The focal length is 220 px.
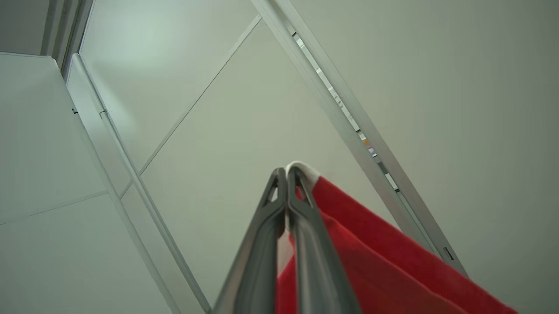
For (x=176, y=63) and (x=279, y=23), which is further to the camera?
(x=176, y=63)

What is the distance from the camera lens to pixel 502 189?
0.390 meters

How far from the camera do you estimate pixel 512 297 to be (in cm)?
40.9

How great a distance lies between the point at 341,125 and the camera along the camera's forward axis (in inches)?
19.92

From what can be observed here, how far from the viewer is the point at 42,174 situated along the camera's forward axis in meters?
0.789

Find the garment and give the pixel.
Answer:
(375, 266)

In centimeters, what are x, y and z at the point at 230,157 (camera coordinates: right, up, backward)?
(-15.7, -0.4, -68.7)

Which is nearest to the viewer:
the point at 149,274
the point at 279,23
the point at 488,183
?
the point at 488,183

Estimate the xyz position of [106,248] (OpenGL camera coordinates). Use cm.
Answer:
(-69.0, -36.8, -83.5)

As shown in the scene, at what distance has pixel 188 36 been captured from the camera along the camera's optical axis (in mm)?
658

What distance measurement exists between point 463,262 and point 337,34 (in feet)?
1.856

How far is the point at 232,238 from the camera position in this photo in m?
0.747

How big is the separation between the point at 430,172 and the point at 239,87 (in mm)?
517

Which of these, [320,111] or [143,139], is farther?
[143,139]

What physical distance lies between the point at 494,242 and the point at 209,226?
2.585 feet

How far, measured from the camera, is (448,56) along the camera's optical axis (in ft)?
1.276

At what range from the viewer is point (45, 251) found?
70.4 cm

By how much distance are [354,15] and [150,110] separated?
0.751 m
